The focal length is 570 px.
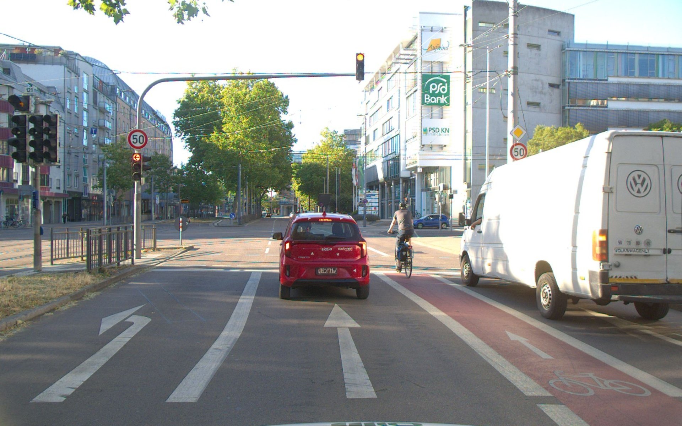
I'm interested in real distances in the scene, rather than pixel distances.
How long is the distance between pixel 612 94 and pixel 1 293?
2938 inches

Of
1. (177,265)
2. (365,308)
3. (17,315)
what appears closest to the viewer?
(17,315)

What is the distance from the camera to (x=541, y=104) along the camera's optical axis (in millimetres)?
70026

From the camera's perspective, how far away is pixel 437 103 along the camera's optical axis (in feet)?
235

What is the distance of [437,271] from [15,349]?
10.9 meters

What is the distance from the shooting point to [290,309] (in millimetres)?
8929

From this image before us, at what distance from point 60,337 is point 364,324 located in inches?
149

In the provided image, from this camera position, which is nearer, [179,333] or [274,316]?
[179,333]

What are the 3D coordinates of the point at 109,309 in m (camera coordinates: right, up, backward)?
(-3.63, -1.45, -8.80)

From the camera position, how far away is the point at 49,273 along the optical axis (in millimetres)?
13013

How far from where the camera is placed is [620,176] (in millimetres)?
7498

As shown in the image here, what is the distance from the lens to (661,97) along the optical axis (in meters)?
72.2

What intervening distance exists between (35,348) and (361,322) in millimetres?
3998

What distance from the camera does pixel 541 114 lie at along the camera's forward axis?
2752 inches

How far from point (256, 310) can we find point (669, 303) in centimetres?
629

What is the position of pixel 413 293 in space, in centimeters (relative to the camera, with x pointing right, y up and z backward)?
(128, -153, -1099)

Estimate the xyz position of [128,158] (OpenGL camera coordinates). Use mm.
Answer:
(-25955, 5776, -68103)

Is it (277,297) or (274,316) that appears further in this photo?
(277,297)

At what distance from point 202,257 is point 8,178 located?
55878 mm

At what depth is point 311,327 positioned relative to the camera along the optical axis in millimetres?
7545

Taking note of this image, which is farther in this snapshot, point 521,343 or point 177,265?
point 177,265

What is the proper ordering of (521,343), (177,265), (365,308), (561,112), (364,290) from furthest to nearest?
1. (561,112)
2. (177,265)
3. (364,290)
4. (365,308)
5. (521,343)

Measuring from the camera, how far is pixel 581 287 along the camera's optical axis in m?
7.91
